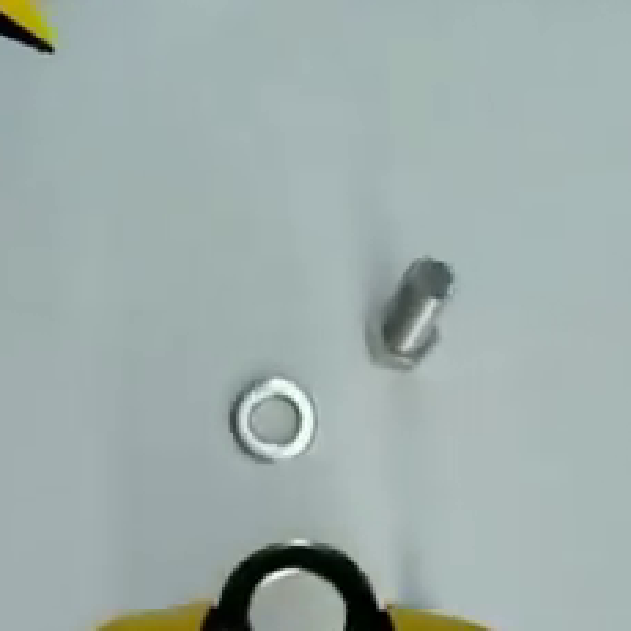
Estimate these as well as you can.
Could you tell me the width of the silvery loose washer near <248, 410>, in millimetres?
37 mm
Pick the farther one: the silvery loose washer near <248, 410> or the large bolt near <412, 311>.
The silvery loose washer
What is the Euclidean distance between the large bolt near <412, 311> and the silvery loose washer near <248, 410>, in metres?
0.08 m
